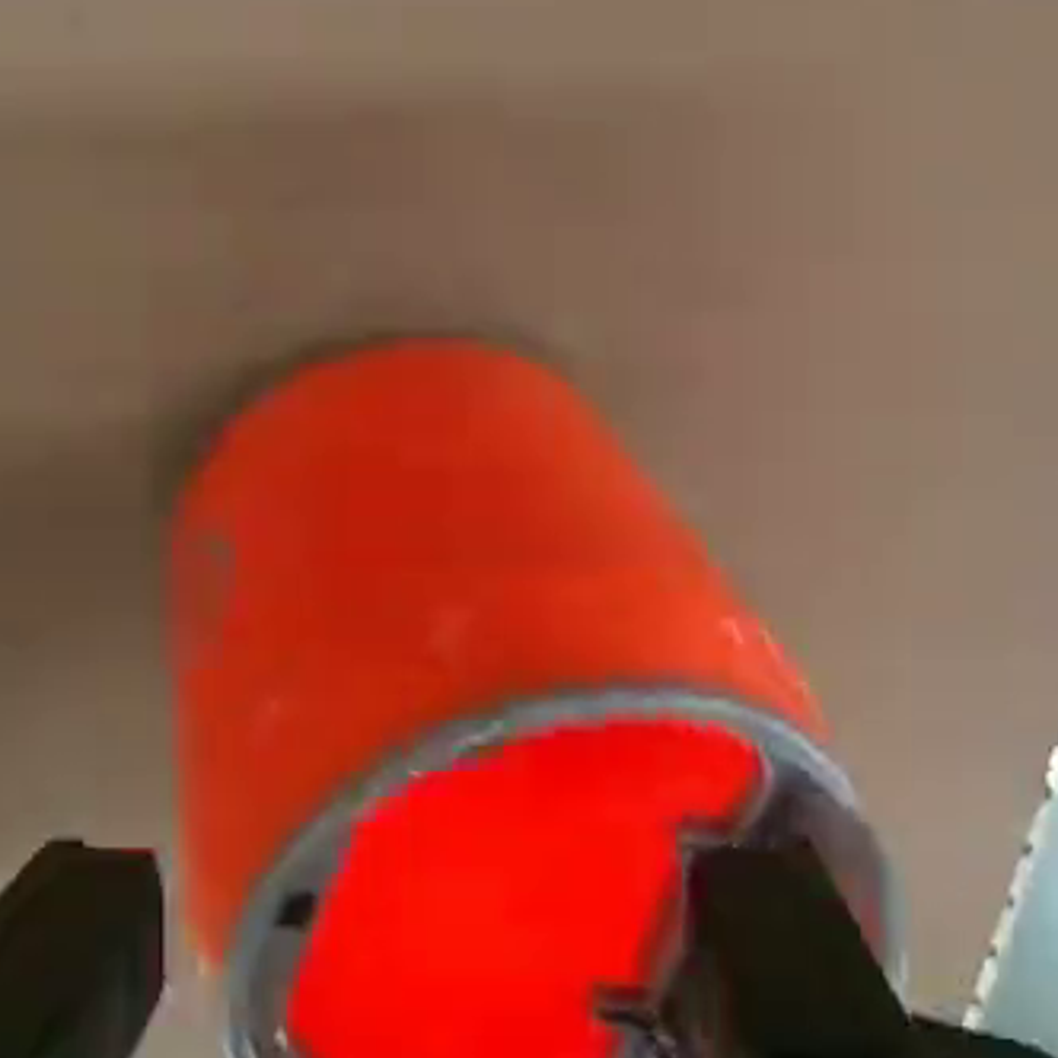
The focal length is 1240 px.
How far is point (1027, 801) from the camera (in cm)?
64.1
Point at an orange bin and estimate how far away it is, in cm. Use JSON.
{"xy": [473, 673], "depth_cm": 27.2}
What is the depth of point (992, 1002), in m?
2.016
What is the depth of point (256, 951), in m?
0.279
